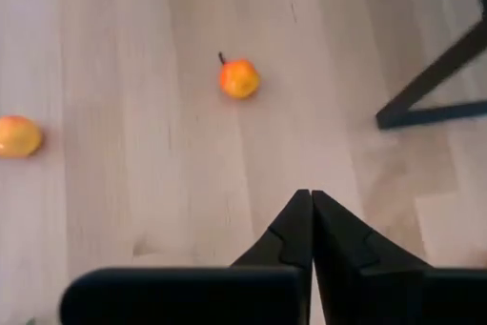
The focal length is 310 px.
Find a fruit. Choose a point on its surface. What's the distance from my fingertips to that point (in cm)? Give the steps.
Where the fingertips would meet: pixel (313, 204), depth ≈ 10.9 cm
Fruit: pixel (12, 134), depth ≈ 22.1 cm
Ahead = object depth - fingertip depth = 22.1 - 10.9 = 11.2 cm
Right of the fingertips ≈ -20.5 cm
Down from the fingertips ≈ -3.1 cm
Total distance = √(ahead² + right² + down²) = √(11.2² + (-20.5)² + (-3.1)²) = 23.6 cm
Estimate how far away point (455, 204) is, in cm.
27.4
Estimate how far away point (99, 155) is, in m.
0.249
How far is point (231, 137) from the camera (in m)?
0.264
